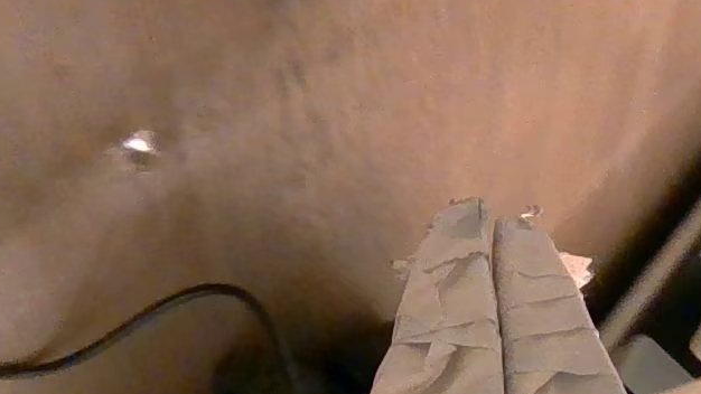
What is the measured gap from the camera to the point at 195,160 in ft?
1.936

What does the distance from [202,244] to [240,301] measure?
0.083 meters

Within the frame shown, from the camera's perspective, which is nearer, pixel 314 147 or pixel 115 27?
pixel 115 27

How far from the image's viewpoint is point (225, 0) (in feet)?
1.865

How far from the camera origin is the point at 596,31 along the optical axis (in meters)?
1.149

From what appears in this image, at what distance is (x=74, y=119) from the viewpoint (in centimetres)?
49.8

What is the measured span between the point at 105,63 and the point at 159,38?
45 millimetres

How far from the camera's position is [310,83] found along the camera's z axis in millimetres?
671

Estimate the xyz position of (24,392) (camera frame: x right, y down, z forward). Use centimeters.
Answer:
(-23.1, 14.0, 52.4)

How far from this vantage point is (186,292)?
612 mm

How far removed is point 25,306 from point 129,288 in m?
0.083

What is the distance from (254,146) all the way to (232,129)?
0.032 m

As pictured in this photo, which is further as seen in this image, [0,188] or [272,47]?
[272,47]

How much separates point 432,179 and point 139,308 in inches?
16.72

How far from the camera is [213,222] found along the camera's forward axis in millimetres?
624

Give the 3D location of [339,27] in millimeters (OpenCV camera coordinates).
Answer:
(-8, -153, 679)

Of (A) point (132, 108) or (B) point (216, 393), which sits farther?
(B) point (216, 393)

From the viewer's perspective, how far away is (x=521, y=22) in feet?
3.168

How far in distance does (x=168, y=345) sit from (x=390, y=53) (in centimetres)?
36.0

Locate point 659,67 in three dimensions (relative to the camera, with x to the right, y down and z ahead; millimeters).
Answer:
(616, -257, 1418)

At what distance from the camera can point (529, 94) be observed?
103.6cm
